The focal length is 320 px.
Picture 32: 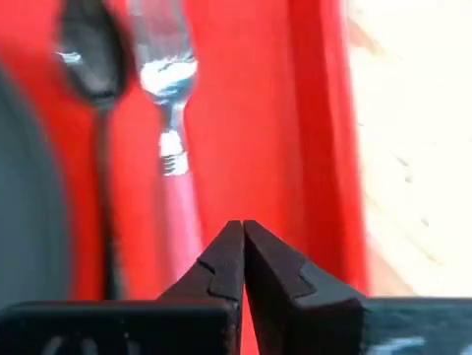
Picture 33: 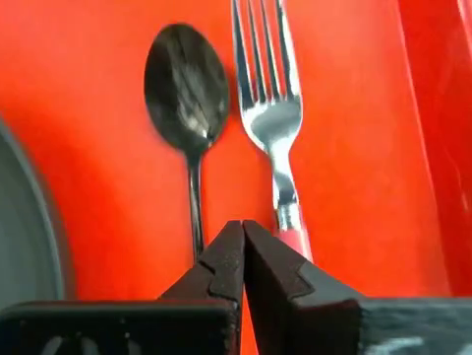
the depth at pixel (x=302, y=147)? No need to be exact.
14 centimeters.
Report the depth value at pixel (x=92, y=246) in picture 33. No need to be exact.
15 centimeters.
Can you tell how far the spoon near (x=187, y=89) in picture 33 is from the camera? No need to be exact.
14 centimeters.
